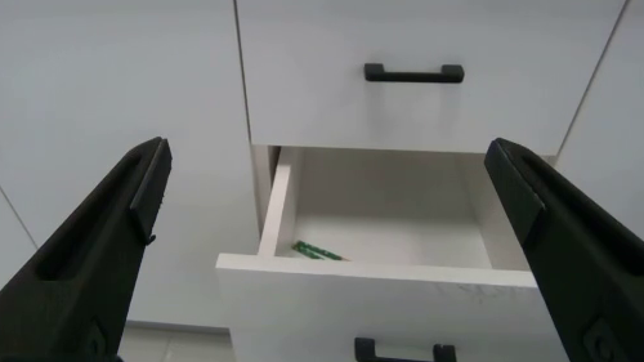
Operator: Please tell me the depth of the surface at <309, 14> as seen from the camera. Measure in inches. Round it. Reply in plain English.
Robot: From the lens, the surface at <309, 14> is about 17 inches away.
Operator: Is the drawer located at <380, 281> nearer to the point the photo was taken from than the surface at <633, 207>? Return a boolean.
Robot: true
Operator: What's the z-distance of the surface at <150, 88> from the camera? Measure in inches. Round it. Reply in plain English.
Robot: The distance between the lens and the surface at <150, 88> is 19 inches.
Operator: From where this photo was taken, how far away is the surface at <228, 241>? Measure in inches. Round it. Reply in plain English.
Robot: In camera coordinates, the surface at <228, 241> has a depth of 25 inches.
